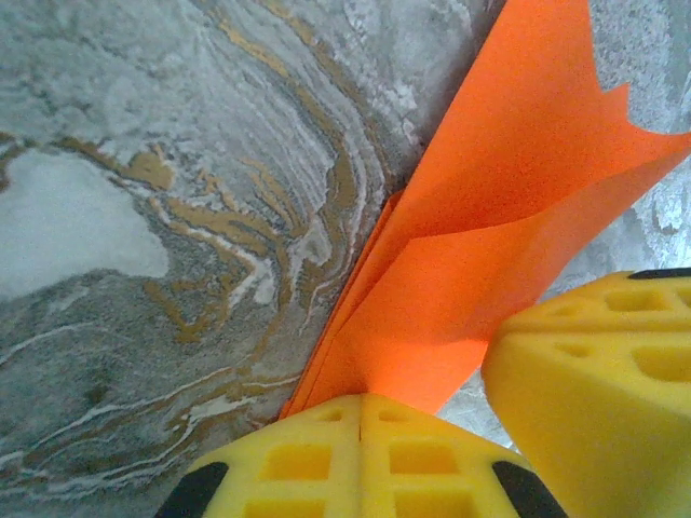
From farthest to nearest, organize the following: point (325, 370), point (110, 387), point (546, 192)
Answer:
point (546, 192), point (325, 370), point (110, 387)

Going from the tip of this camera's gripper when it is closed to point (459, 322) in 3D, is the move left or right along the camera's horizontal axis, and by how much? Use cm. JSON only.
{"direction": "right", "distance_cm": 2.4}

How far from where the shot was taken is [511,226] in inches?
4.05

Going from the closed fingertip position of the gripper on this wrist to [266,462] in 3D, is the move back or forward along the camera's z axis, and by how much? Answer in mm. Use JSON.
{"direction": "back", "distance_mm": 27}

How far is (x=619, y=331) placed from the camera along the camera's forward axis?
0.076 meters

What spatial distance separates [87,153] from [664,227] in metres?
0.207

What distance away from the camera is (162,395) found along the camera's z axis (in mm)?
66

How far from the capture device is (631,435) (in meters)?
0.060

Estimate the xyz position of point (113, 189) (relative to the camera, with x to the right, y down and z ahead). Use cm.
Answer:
(-3.1, -0.9, 5.4)

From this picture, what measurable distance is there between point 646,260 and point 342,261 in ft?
0.514

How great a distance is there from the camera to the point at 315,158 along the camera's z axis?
0.070 meters

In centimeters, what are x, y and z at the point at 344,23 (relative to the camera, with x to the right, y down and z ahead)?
(-0.1, -3.7, 6.6)

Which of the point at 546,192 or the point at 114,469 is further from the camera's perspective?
the point at 546,192

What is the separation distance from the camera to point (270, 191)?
0.067m

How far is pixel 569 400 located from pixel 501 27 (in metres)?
0.071

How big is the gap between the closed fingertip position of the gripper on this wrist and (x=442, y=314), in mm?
30

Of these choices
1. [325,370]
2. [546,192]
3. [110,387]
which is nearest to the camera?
[110,387]

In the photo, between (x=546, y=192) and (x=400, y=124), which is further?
(x=546, y=192)

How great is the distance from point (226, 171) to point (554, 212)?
9.0cm

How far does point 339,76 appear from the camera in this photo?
6.8cm

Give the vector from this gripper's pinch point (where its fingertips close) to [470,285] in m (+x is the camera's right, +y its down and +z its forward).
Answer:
(0.027, -0.029, 0.006)

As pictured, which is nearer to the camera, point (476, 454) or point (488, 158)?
point (476, 454)

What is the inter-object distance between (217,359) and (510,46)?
0.083m

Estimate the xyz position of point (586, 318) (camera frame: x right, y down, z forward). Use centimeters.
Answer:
(4.5, 1.1, 8.1)

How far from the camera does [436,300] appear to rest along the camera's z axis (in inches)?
3.66

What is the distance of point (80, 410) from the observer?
5.9 cm

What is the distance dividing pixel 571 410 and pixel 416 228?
1.66 inches
